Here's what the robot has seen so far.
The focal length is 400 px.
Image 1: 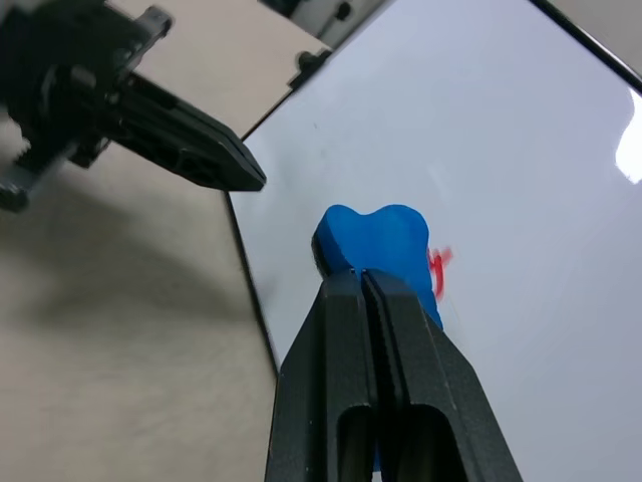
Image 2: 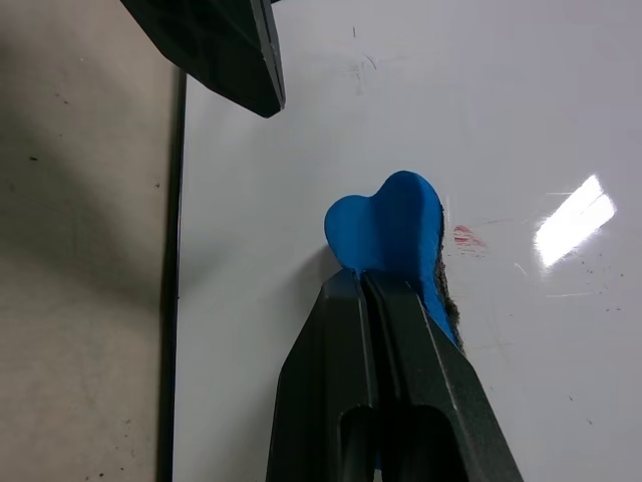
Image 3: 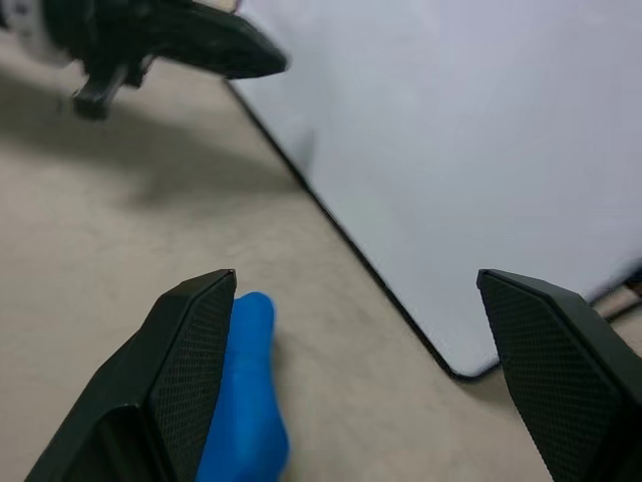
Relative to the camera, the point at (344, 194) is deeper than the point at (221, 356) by 0.16 metres.
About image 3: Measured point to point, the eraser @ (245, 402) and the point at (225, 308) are 0.06 metres apart.
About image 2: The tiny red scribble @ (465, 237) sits 0.13 metres from the camera.
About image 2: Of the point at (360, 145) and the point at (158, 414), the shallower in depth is the point at (158, 414).
